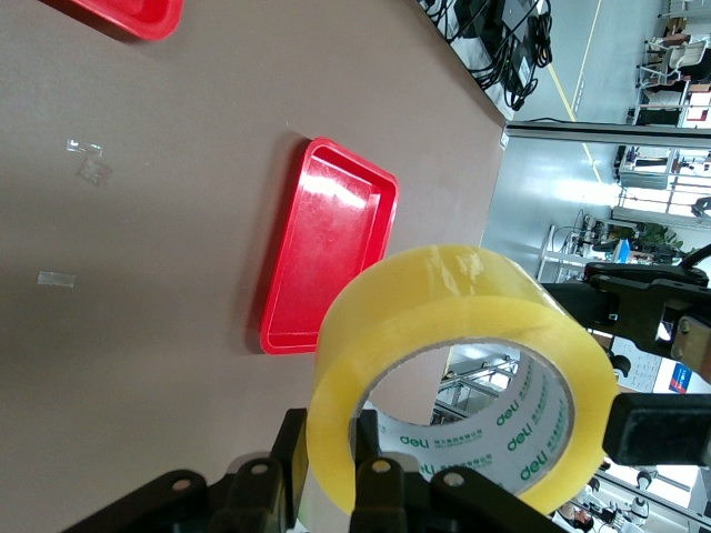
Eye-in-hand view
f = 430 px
Query: Looking at this photo, would you say pixel (529, 465) is nearer to the camera than pixel (546, 347)? (yes/no)
Result: no
